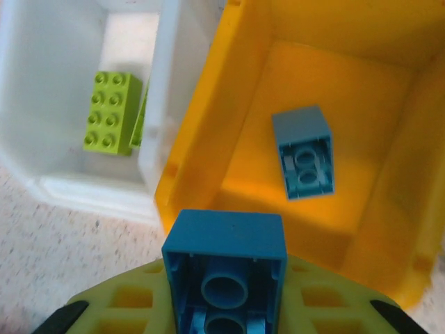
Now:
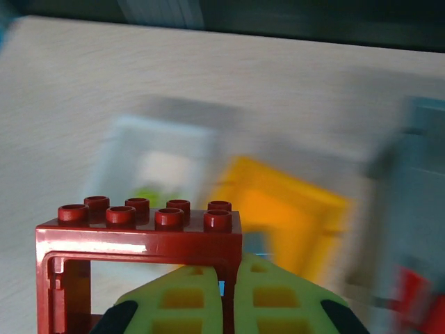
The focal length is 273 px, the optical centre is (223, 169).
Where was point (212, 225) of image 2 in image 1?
moved
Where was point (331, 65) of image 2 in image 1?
out of view
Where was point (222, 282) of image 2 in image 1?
on the gripper
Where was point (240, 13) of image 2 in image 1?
out of view
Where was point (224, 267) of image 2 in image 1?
on the gripper
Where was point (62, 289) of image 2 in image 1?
moved
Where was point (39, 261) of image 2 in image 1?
moved
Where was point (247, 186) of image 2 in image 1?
[277, 32]
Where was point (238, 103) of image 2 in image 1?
out of view
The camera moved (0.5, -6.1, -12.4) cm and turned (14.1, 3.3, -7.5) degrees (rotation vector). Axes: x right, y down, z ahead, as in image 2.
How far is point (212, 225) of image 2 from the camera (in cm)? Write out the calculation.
In image 1: it moved, so can't triangulate
Depth ~ 8.3 cm
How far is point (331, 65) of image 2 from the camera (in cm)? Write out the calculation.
In image 1: out of view, so can't triangulate
Depth ~ 38.9 cm
